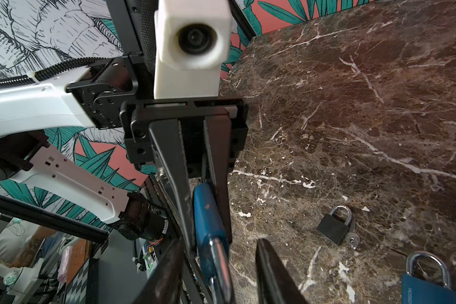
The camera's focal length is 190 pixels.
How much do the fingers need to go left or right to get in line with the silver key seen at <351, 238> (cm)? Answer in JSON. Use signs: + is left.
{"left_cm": -18.2}
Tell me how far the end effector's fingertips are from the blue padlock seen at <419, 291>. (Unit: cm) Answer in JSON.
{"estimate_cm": 24.4}
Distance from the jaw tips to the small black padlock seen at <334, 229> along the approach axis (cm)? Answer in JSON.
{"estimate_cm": 12.1}
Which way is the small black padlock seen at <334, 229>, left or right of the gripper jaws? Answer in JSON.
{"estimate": "right"}
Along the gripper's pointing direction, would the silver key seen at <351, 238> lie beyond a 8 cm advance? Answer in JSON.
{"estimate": true}
